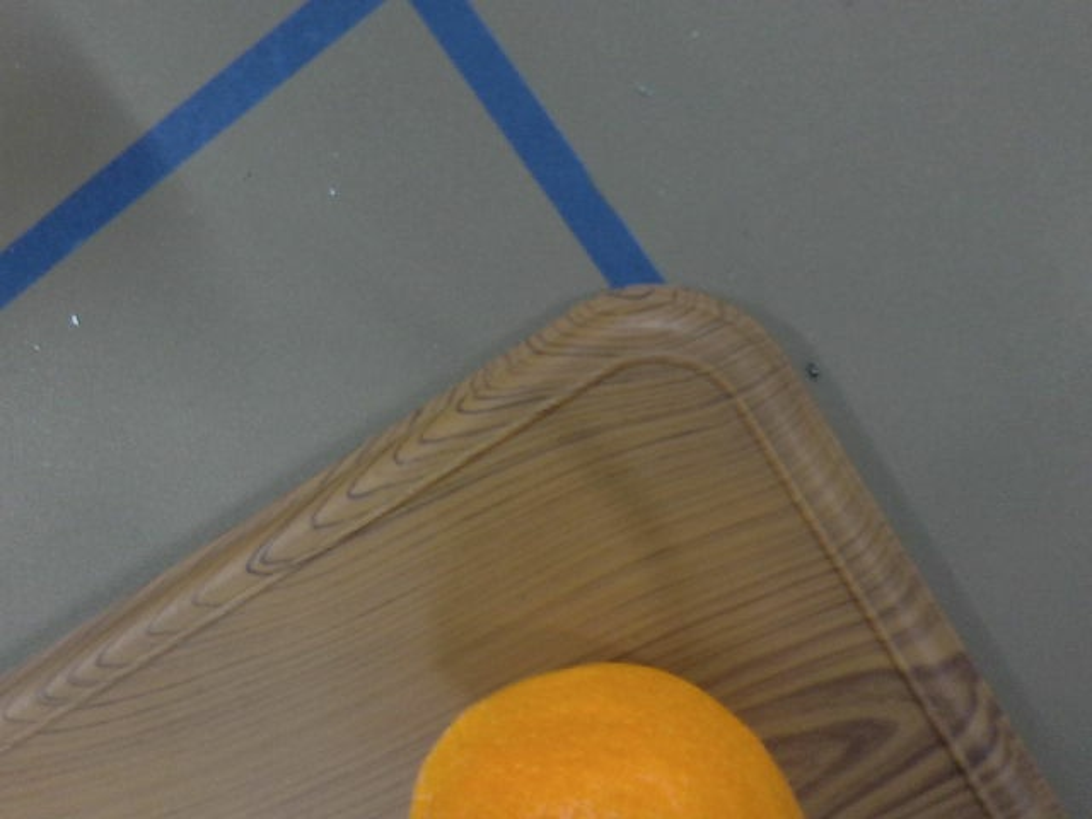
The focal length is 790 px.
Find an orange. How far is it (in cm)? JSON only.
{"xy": [608, 751], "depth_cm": 12.4}
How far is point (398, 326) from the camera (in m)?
0.174
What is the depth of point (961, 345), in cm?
16.6
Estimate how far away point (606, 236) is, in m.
0.169
